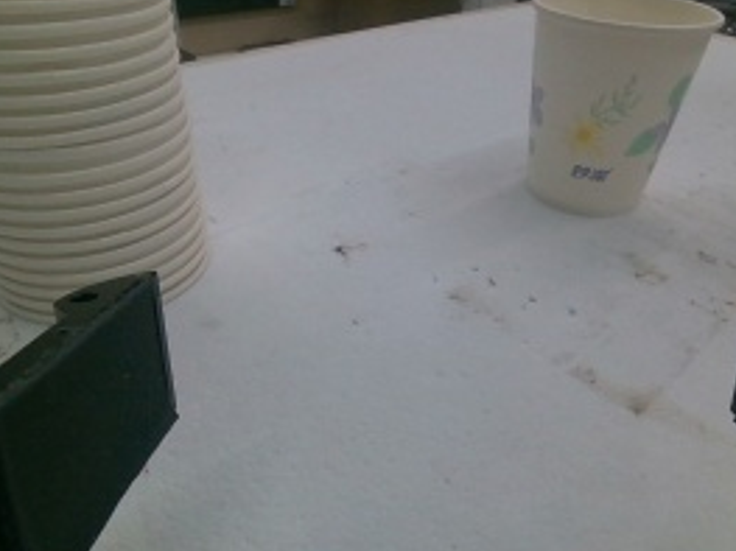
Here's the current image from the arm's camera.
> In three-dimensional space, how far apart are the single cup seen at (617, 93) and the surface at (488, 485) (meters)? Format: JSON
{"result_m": 0.160}
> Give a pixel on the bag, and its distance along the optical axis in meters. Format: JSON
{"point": null, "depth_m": null}
